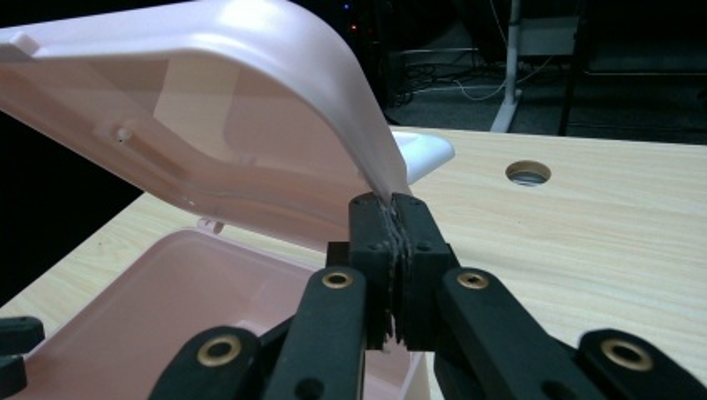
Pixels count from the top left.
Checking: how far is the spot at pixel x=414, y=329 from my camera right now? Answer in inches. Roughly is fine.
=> 3
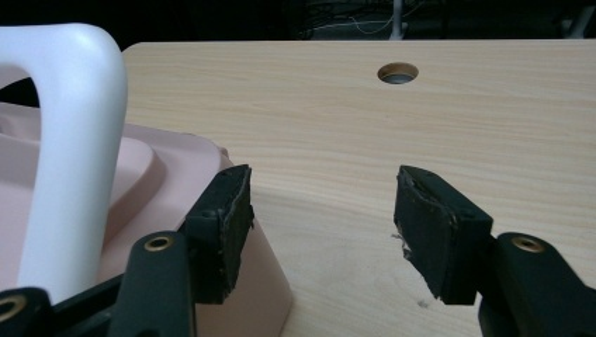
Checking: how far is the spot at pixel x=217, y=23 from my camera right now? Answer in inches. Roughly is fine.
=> 50
